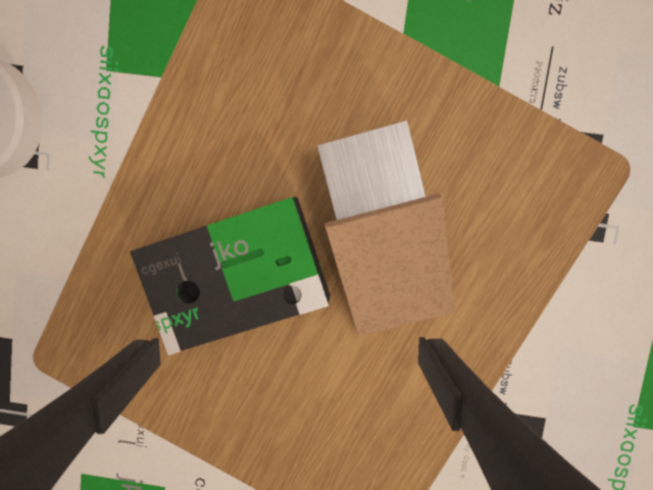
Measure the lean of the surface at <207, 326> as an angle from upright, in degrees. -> 90
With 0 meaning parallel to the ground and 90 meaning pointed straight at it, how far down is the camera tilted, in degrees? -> 83
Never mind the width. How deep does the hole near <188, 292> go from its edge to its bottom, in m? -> 0.02
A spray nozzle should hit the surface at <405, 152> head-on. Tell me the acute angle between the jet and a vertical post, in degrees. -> 0
